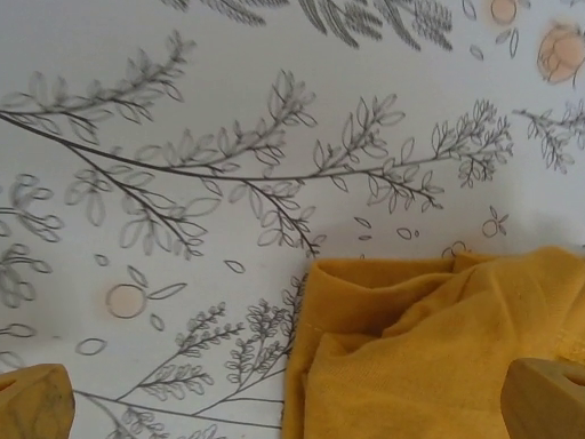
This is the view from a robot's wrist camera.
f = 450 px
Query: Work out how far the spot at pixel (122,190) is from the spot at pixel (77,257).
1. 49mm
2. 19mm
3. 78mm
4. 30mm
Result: 2. 19mm
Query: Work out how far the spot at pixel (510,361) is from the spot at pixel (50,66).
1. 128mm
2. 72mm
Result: 1. 128mm
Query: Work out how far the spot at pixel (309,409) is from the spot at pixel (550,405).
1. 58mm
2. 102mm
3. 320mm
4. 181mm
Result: 1. 58mm
